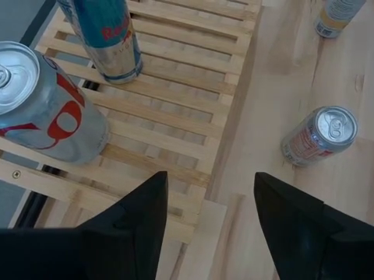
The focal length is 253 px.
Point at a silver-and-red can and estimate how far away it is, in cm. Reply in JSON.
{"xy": [29, 101], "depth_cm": 15.6}
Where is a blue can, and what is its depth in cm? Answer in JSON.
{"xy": [111, 38], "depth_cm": 21.9}
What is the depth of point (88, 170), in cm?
26.0
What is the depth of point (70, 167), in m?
0.261
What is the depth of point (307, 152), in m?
0.366
